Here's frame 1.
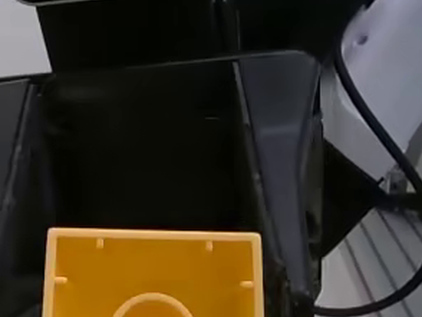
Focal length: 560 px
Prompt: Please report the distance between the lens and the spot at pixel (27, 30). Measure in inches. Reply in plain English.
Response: Depth: 34.0 in.

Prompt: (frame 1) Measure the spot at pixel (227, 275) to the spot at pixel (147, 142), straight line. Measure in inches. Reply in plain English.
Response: The distance is about 3.0 in.

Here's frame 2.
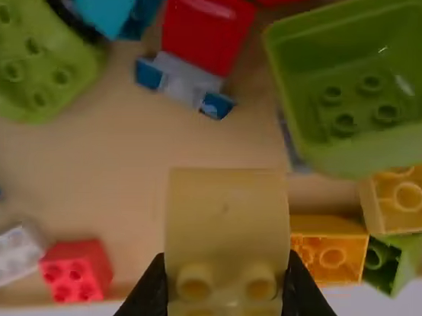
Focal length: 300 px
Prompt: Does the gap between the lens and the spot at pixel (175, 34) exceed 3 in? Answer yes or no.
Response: Yes.

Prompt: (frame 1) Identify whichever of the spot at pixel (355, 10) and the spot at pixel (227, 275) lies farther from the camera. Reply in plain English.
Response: It's the spot at pixel (355, 10).

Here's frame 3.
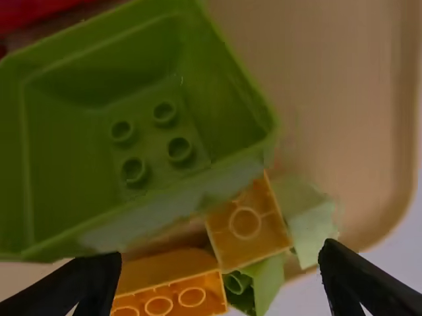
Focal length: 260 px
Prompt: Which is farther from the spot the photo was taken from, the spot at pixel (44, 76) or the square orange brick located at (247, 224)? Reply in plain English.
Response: the square orange brick located at (247, 224)

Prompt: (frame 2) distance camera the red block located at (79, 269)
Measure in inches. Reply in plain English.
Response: 6.9 in.

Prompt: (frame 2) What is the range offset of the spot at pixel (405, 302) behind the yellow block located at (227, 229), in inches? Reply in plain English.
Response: Roughly 4.6 in.

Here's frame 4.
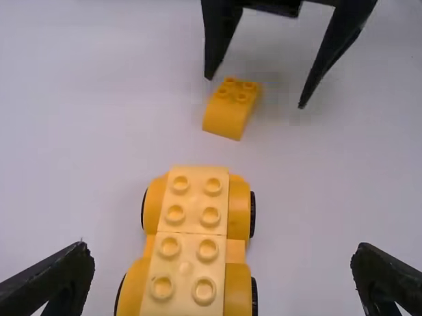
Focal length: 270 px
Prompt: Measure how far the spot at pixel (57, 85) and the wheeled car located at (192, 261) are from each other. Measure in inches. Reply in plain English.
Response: They're about 9.0 in apart.

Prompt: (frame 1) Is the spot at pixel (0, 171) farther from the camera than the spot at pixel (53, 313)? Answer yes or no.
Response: Yes.

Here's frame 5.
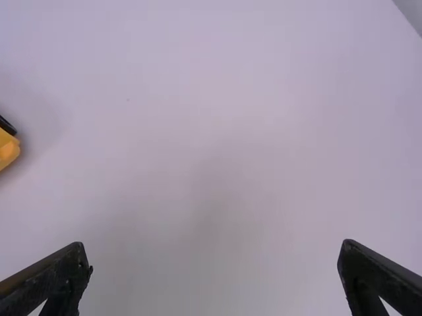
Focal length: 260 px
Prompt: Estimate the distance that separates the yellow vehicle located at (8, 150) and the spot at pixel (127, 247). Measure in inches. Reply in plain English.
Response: I'd say 3.5 in.

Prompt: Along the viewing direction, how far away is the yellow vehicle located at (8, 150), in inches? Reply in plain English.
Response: The depth is 5.5 in.

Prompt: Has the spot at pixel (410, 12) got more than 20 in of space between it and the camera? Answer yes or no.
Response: No.

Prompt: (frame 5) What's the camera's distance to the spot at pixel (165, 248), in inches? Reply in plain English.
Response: 6.9 in from the camera.

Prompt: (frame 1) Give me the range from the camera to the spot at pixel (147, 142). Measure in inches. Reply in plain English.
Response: It's 6.0 in away.

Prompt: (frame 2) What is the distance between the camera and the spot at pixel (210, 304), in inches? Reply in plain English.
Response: About 2.8 in.

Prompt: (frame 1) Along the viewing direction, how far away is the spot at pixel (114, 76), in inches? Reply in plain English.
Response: The depth is 5.7 in.

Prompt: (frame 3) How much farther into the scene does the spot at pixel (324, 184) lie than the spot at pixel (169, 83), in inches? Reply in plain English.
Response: Looks like 1.7 in.

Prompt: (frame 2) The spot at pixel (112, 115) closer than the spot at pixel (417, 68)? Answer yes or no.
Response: No.

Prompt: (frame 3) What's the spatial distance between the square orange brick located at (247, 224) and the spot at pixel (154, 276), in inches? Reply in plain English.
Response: About 2.0 in.

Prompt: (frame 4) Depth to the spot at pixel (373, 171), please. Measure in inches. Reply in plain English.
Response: Roughly 7.4 in from the viewpoint.

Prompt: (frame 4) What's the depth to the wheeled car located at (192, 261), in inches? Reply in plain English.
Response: Roughly 4.4 in.

